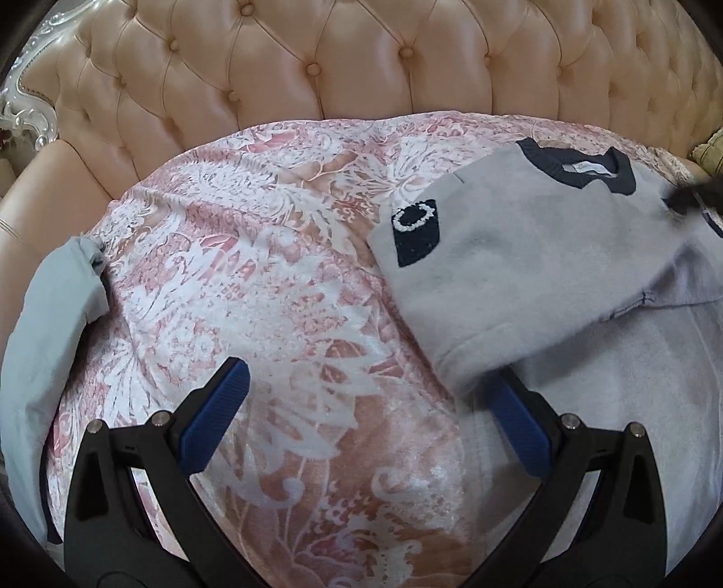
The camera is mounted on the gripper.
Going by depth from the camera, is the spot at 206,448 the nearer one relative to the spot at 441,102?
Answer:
Yes.
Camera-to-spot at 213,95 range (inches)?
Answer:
12.1
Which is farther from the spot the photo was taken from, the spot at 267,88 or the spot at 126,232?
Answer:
spot at 267,88
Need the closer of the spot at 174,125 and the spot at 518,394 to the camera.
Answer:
spot at 518,394
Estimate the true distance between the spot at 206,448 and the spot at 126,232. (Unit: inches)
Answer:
8.0
